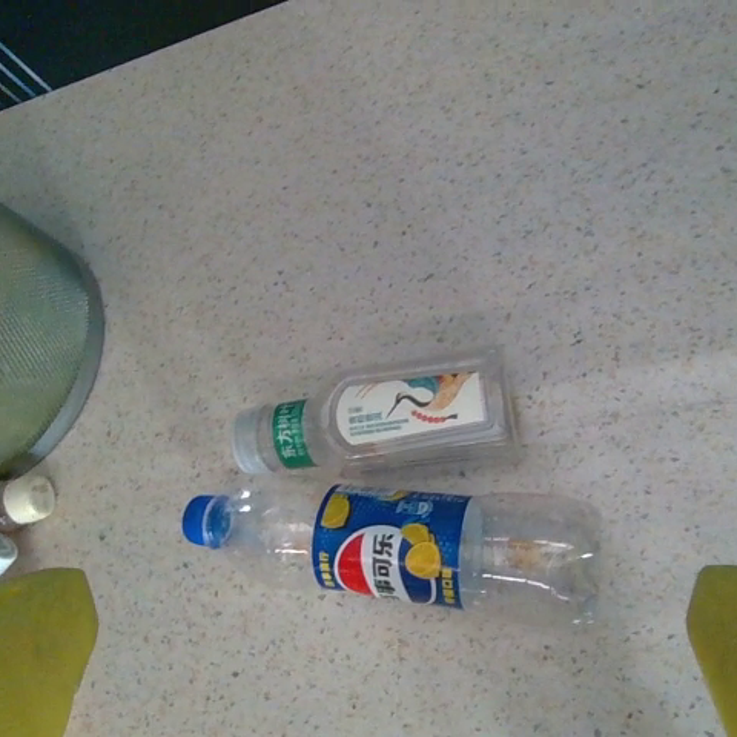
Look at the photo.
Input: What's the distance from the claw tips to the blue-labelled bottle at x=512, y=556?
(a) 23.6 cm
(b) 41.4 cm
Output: a
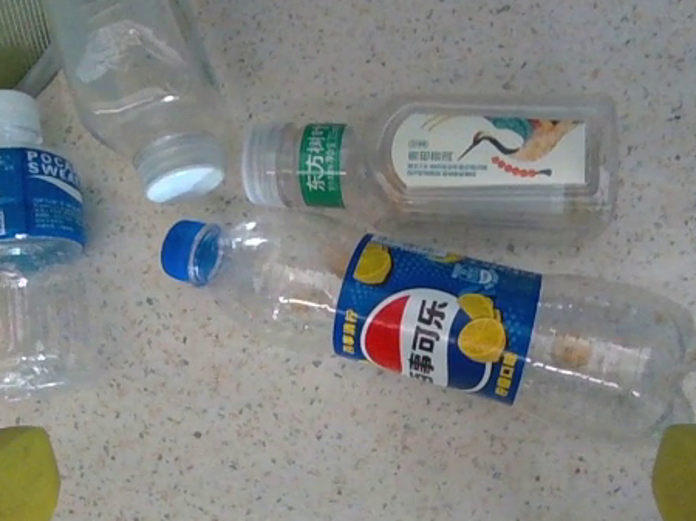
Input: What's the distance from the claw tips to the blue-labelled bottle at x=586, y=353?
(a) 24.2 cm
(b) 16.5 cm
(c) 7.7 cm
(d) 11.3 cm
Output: b
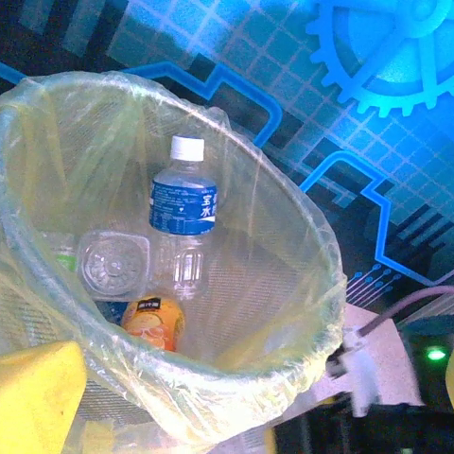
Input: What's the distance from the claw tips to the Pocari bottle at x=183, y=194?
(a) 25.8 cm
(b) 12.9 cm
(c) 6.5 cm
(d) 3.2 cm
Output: a
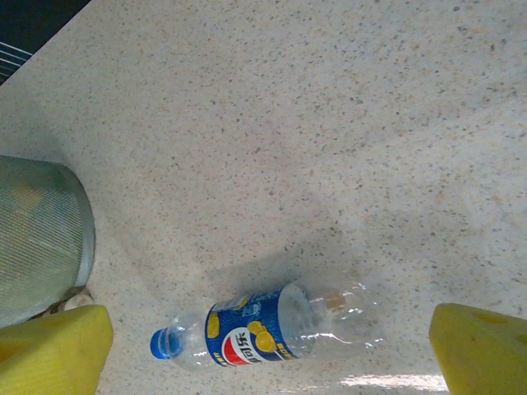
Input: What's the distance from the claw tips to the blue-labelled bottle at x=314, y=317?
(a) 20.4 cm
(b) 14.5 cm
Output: a
